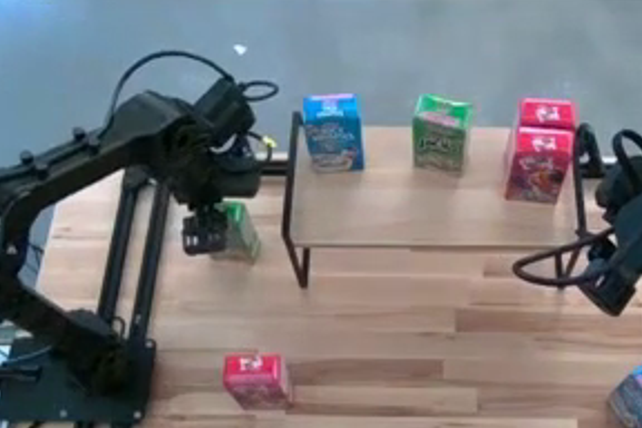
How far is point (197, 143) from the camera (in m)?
0.830
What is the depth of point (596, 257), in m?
0.655
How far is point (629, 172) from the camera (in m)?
0.611
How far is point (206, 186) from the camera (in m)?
0.920
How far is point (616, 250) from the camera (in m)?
0.673
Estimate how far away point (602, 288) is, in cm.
64.6
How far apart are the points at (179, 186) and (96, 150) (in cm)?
16.9
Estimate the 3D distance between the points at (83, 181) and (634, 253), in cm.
55.4
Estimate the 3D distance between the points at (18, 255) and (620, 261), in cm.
58.2
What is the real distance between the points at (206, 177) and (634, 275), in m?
0.542
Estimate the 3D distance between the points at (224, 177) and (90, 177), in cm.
21.4
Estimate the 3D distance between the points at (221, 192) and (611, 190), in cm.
54.0
